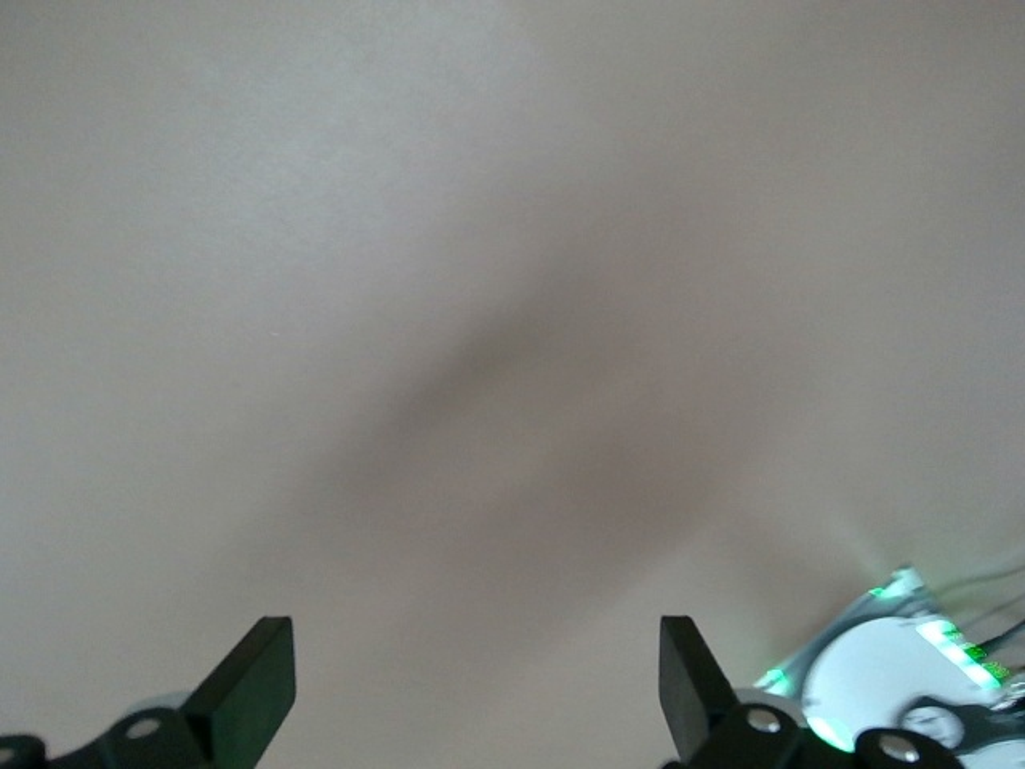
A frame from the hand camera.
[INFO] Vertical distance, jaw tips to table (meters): 0.316
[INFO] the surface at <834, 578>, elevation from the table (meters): 0.000
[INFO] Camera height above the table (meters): 0.457
